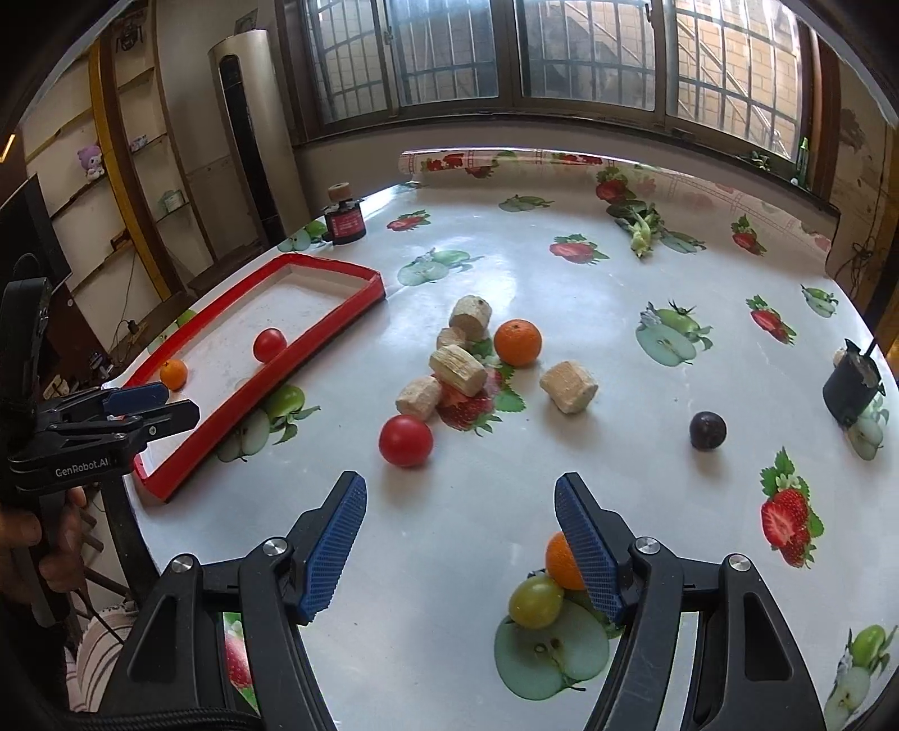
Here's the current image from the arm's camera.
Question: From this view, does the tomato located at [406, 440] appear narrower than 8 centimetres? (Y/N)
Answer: Y.

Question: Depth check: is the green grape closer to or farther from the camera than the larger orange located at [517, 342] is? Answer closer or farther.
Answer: Closer.

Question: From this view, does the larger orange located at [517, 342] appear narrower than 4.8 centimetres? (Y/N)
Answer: Y.

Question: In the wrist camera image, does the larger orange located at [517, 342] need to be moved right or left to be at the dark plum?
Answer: Right.

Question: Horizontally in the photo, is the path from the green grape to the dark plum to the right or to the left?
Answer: Right.

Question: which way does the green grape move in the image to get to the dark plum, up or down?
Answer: Up.

